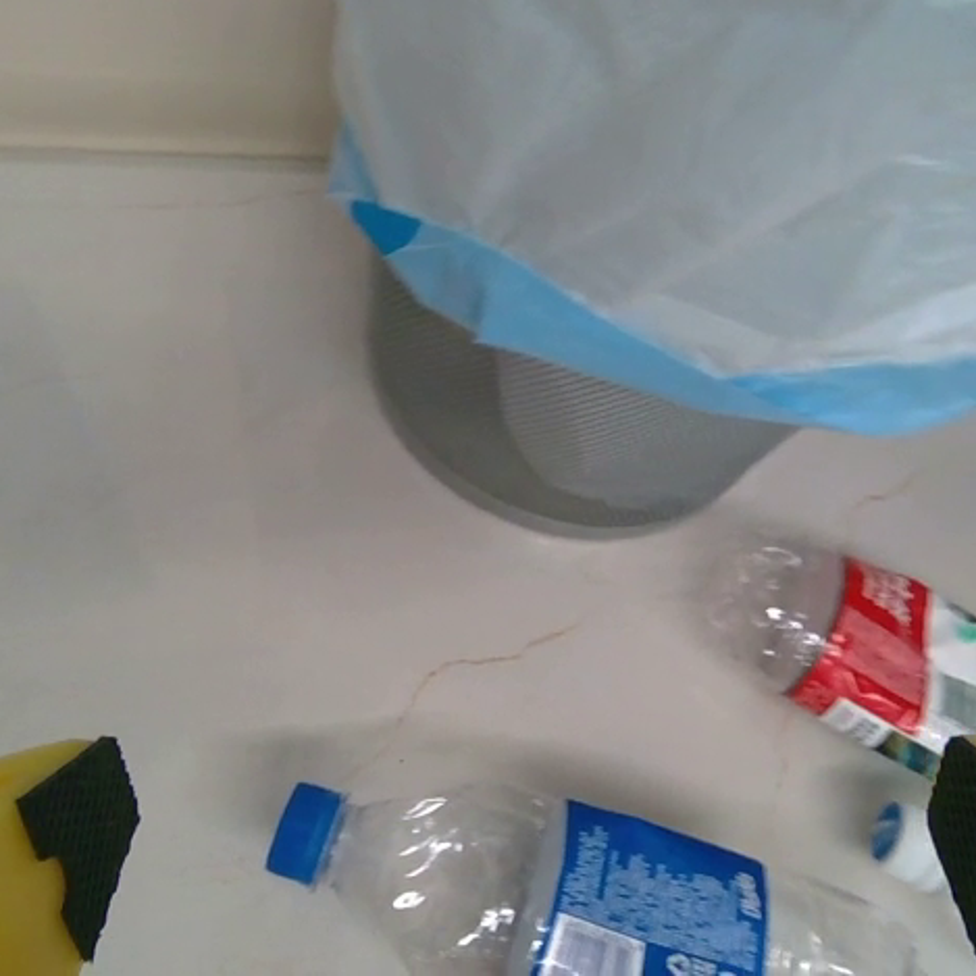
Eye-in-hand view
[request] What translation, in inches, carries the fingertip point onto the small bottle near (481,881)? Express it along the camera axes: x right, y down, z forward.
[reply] (-0.5, 4.1, 7.2)
